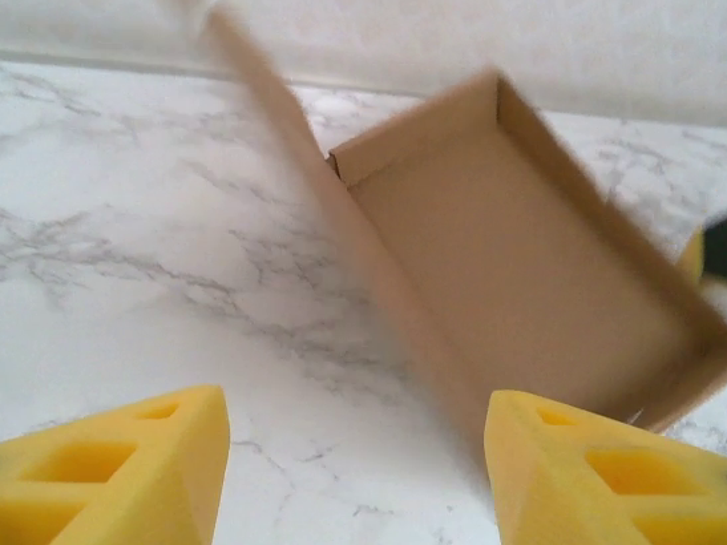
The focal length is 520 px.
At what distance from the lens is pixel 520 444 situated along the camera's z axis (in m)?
0.079

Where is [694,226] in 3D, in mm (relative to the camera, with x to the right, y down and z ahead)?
(341, -47, 536)

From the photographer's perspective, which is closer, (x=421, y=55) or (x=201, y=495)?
(x=201, y=495)

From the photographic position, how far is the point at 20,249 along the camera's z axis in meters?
0.354

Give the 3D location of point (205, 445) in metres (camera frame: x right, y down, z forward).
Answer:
(-0.025, 0.027, 0.083)

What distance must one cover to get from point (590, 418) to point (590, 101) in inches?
24.72

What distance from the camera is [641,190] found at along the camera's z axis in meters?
0.548

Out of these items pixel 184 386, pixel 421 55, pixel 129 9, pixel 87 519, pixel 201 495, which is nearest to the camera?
pixel 87 519

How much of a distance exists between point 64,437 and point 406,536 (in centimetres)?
28.4

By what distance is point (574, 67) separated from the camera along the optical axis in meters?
0.574

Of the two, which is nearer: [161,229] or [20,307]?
[20,307]

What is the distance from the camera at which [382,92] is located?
1.789 ft

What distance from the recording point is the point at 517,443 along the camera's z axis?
0.080m

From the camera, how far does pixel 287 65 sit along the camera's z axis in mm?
527

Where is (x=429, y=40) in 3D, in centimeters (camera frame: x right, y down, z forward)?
(6.8, -23.7, 52.2)

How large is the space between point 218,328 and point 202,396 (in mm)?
282

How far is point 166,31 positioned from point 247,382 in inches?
13.76

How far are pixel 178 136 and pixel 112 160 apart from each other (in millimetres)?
59

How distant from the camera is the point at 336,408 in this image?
34.5 cm

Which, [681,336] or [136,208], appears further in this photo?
[136,208]

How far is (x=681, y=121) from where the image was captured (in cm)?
64.5

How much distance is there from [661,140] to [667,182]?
7.5 centimetres

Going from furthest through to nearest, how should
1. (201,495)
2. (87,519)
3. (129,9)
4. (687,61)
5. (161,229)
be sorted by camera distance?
(687,61)
(129,9)
(161,229)
(201,495)
(87,519)
